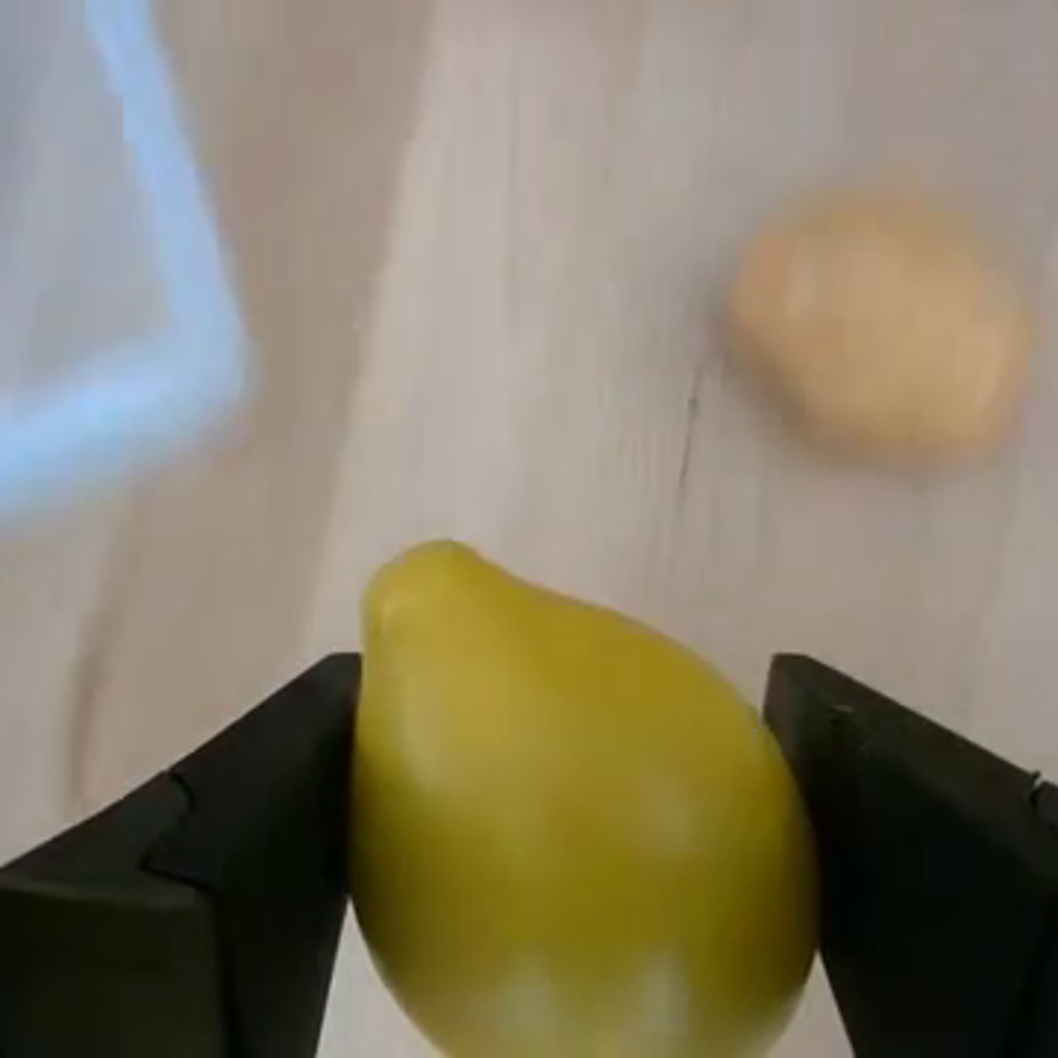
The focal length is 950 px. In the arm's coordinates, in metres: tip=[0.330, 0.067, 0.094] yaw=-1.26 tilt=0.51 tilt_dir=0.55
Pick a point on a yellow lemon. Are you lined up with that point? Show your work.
Yellow lemon: at (586, 871)
Going straight down, the gripper lands at: (549, 703)
Error right in the picture: about 0.005 m
Error up in the picture: about -0.012 m
Picture right, in the arm's axes = (cos(yaw), sin(yaw)) = (cos(-1.26), sin(-1.26)) = (0.306, -0.952)
Picture up, in the arm's axes = (-sin(yaw), cos(yaw)) = (0.952, 0.306)
Move = error right * picture right + error up * picture up = 0.005 * (0.306, -0.952) + (-0.012) * (0.952, 0.306) = (-0.010, -0.008) m
New position = tip + move = (0.330, 0.067) + (-0.010, -0.008) = (0.320, 0.059) m
Distance to move = sqrt((-0.010)^2 + (-0.008)^2) = 0.013 m
Lined up (within 0.02 m)? 0.013 < 0.02, so yes
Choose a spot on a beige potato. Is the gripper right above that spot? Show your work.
Beige potato: at (880, 312)
Going straight down, the gripper lands at: (549, 703)
Error right in the picture: about 0.058 m
Error up in the picture: about 0.067 m
Picture right, in the arm's axes = (cos(yaw), sin(yaw)) = (cos(-1.26), sin(-1.26)) = (0.306, -0.952)
Picture up, in the arm's axes = (-sin(yaw), cos(yaw)) = (0.952, 0.306)
Move = error right * picture right + error up * picture up = 0.058 * (0.306, -0.952) + 0.067 * (0.952, 0.306) = (0.082, -0.035) m
New position = tip + move = (0.330, 0.067) + (0.082, -0.035) = (0.412, 0.032) m
Distance to move = sqrt(0.082^2 + (-0.035)^2) = 0.089 m
Lined up (within 0.02 m)? 0.089 >= 0.02, so no
